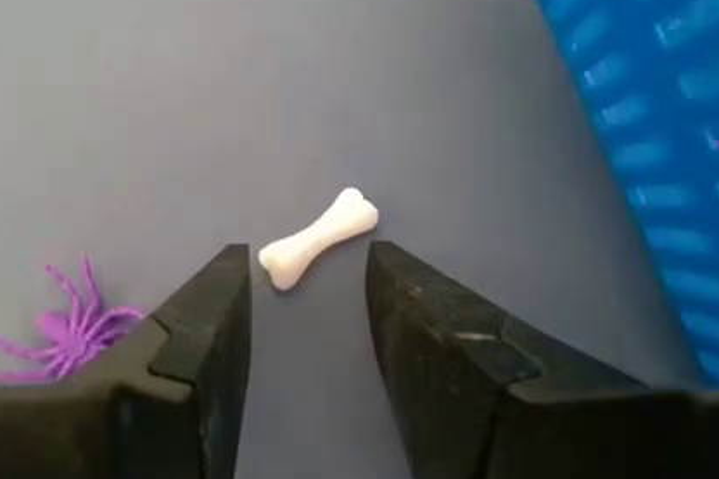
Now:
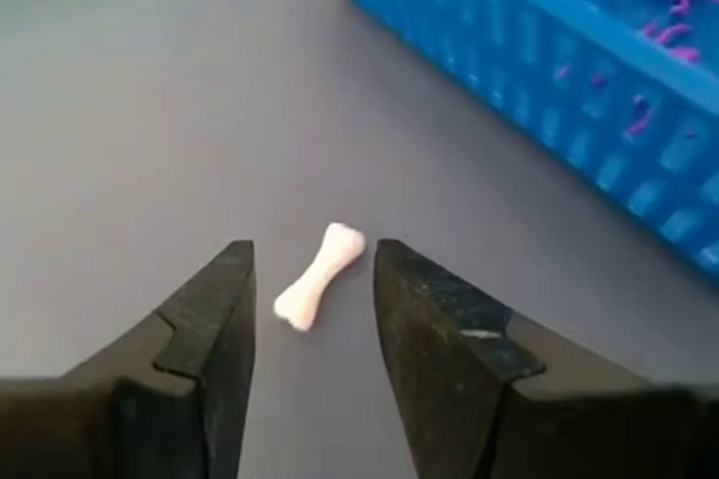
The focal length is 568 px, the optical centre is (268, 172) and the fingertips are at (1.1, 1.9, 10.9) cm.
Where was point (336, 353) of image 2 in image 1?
[321, 319]
